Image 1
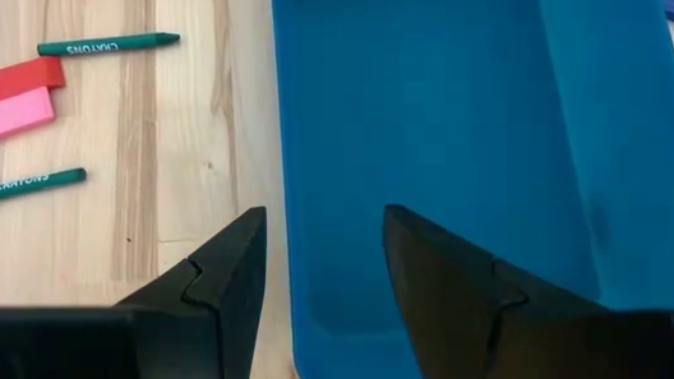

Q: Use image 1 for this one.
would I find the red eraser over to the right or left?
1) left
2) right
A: 1
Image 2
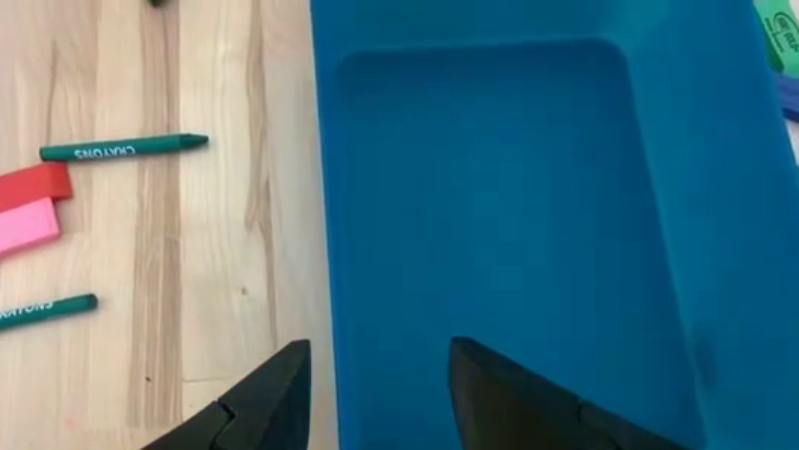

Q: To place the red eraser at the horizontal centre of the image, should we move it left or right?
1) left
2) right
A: 2
